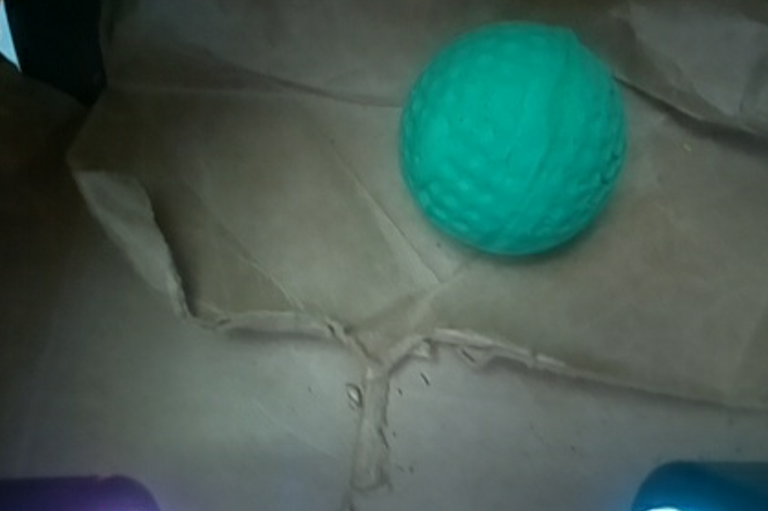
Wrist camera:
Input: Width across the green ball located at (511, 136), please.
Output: 0.04 m
